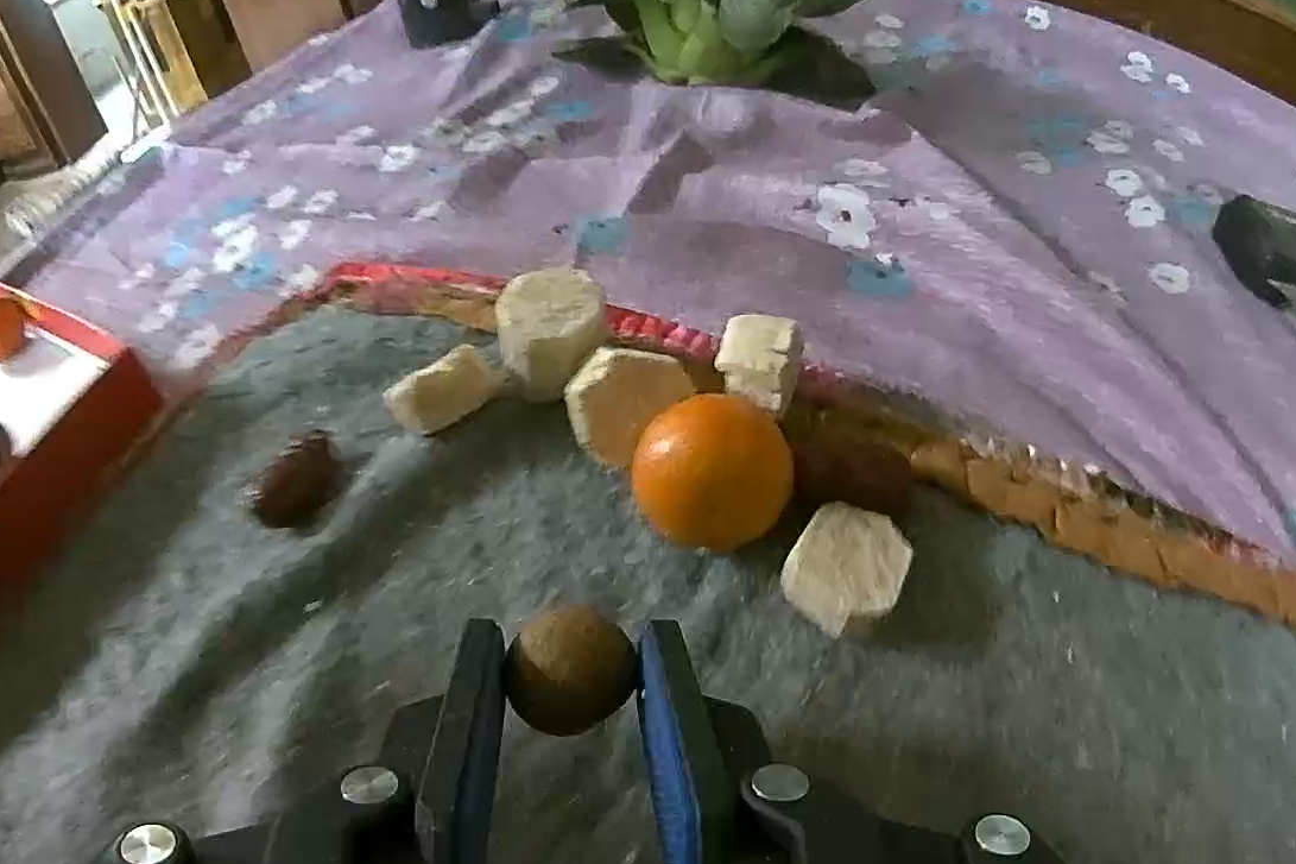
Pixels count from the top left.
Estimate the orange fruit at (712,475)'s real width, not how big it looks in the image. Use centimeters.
3.3 centimeters
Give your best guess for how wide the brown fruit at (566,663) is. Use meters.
0.021 meters
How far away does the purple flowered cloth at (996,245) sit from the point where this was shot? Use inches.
7.4 inches
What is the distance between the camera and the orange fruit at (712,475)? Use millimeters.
144 millimeters
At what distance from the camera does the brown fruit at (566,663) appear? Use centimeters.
11.2 centimeters
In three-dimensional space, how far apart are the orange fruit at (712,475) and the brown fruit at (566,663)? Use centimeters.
5.2 centimeters
